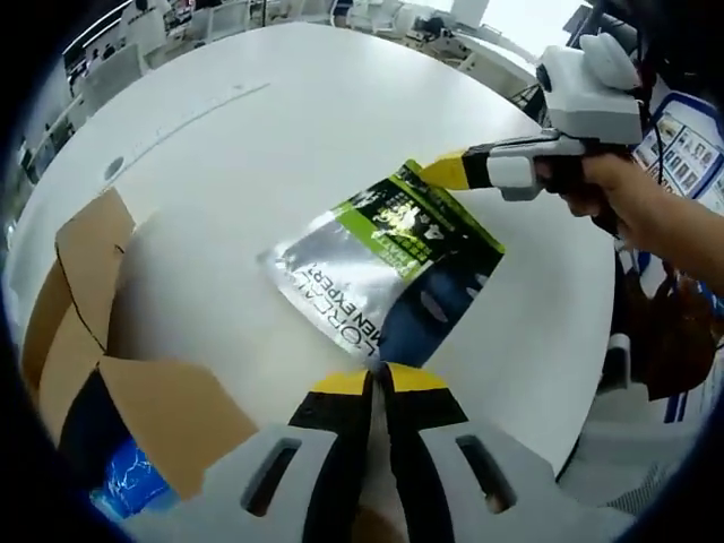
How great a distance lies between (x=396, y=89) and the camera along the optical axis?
0.927 ft

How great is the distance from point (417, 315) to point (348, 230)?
7.4 centimetres

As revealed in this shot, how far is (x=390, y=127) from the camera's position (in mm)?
233

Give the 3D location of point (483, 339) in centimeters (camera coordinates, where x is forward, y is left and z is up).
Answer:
(15.2, -7.8, -5.5)

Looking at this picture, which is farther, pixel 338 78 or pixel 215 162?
pixel 338 78

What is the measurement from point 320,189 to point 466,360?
16.5cm

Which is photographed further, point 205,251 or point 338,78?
point 338,78

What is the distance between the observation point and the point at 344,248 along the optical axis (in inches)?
6.28

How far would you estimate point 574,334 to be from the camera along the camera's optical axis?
0.554 feet

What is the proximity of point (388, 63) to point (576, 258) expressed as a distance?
0.447m

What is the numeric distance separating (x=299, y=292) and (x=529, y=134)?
462 mm

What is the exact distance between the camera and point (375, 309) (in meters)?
0.146

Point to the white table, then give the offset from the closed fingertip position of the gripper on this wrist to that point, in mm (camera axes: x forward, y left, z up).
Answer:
[283, 125], offset (82, 91, 193)

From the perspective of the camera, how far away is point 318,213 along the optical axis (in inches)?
6.65

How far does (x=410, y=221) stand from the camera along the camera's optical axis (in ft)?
0.586

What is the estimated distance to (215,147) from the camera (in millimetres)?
180

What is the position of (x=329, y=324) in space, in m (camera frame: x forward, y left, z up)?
(0.137, 0.026, -0.036)

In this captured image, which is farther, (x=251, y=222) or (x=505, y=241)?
(x=505, y=241)
